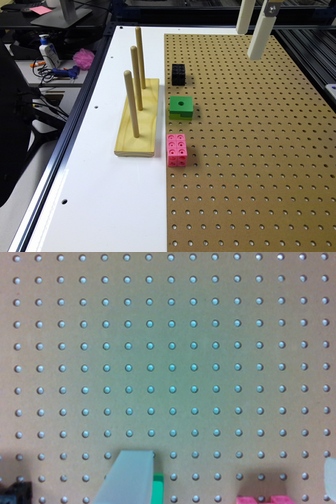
Query: Could you estimate how far the spot at (x=160, y=473) is from the camera (m)?
Result: 0.373
Query: Give me the depth of the spot at (x=149, y=408). Answer in m.
Result: 0.372
Query: Find the depth of the spot at (x=242, y=370). Answer in m.
Result: 0.372
Query: Next, the distance between the spot at (x=242, y=370) and the spot at (x=156, y=435). Answer in m.
Result: 0.123
